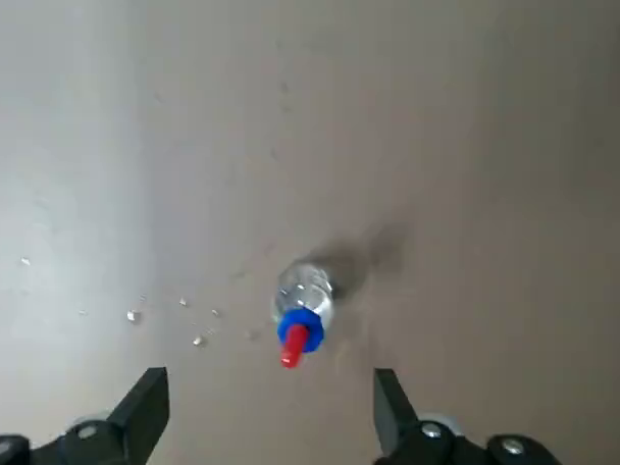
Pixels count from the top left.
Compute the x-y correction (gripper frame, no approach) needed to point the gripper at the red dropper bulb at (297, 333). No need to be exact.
Right by 1 cm, down by 3 cm.
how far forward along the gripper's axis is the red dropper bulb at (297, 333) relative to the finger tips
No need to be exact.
13 cm.
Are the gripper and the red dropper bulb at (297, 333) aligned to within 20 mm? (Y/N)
N.
